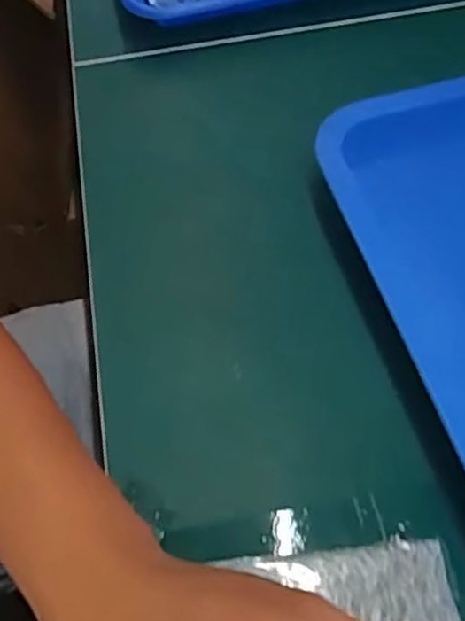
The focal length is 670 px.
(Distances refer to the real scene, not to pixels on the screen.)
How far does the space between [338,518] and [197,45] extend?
1.022 feet

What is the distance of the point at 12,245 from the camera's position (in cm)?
75.0

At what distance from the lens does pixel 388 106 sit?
1.238 feet

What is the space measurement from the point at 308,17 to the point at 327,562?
34.0 centimetres

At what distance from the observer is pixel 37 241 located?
0.75 meters

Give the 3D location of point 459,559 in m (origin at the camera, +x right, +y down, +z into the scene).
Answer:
(0.093, 0.101, 0.309)

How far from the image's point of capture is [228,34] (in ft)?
1.46

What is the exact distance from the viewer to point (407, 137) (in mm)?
381

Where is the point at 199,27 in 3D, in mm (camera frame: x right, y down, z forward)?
(-22, -196, 443)

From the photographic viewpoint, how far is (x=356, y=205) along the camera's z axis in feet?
1.23

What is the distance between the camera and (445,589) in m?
0.30

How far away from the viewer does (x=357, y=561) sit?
0.30 meters

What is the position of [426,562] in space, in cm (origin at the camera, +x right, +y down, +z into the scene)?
(7.8, 10.1, 30.4)

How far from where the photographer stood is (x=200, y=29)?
44.4cm

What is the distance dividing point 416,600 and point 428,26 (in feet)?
1.19

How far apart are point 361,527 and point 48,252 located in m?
0.54
